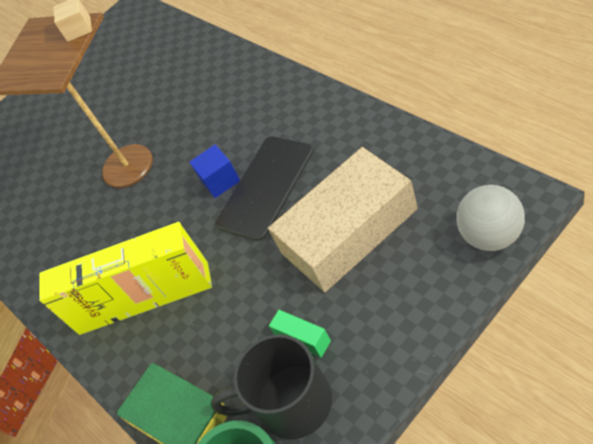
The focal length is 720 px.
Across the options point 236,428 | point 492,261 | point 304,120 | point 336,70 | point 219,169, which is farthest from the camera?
point 336,70

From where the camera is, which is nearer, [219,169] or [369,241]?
[369,241]

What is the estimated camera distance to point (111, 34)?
125.5cm

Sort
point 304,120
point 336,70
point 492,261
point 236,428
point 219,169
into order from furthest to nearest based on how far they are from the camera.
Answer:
point 336,70, point 304,120, point 219,169, point 492,261, point 236,428

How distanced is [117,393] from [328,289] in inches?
10.78

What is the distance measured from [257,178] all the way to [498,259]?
333mm

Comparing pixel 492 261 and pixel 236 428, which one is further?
pixel 492 261

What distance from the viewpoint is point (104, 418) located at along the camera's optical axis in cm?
187.5

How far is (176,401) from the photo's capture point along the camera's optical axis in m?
0.776

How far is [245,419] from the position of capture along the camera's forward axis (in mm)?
778

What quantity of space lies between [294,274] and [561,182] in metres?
0.330

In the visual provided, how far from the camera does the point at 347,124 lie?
0.982m

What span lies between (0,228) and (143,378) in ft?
1.304

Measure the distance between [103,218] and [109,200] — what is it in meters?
0.032

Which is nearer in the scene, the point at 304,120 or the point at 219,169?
the point at 219,169

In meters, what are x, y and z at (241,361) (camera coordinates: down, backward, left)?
(0.141, -0.731, 0.056)

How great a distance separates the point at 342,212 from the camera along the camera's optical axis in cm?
82.8

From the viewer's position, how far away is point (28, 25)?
91.6 centimetres

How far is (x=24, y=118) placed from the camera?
3.892 ft

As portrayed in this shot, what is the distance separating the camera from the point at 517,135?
2.028 metres

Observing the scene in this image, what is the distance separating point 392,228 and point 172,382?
30.8 centimetres

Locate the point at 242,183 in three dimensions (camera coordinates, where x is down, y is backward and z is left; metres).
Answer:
(-0.051, -0.962, 0.072)

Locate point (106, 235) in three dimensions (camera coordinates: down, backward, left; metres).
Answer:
(0.018, -0.988, 0.260)
